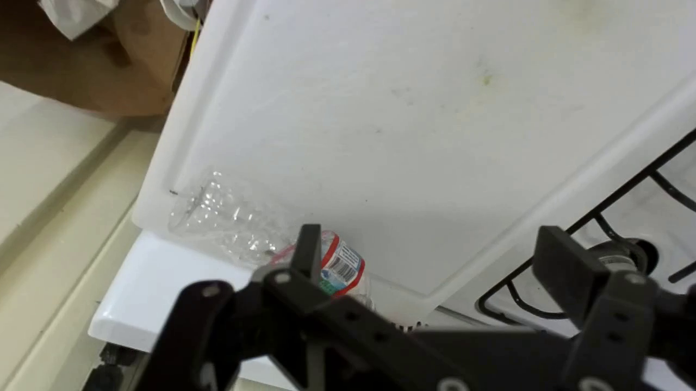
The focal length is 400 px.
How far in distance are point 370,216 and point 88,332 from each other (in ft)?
0.791

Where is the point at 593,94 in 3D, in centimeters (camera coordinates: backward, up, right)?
(-25.3, 6.5, 15.4)

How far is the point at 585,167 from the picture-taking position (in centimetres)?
28.9

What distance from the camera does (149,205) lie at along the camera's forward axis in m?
0.316

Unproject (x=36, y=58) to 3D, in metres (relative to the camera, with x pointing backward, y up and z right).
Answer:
(-0.429, 0.149, -0.337)

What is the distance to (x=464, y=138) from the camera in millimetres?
273

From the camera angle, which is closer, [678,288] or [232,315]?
[232,315]

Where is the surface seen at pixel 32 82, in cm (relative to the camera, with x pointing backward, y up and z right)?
(-41.9, 12.1, -33.2)

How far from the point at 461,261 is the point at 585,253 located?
8.85 inches

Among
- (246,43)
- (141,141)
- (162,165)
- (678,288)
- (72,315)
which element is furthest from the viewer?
(141,141)

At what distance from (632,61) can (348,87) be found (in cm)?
17.1

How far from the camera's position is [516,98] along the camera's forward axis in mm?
254

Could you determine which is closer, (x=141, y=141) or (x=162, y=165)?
(x=162, y=165)

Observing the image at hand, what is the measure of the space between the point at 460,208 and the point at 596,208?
0.499 feet

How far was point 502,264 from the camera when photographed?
0.413 metres

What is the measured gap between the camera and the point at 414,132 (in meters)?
0.269

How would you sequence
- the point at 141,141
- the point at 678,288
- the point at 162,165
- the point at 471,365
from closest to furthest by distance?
the point at 471,365 → the point at 162,165 → the point at 678,288 → the point at 141,141

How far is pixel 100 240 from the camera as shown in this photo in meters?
0.419

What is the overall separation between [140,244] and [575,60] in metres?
0.351

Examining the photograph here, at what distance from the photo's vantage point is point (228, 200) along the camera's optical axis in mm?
254

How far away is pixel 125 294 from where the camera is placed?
1.047ft

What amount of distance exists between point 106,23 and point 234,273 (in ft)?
1.141
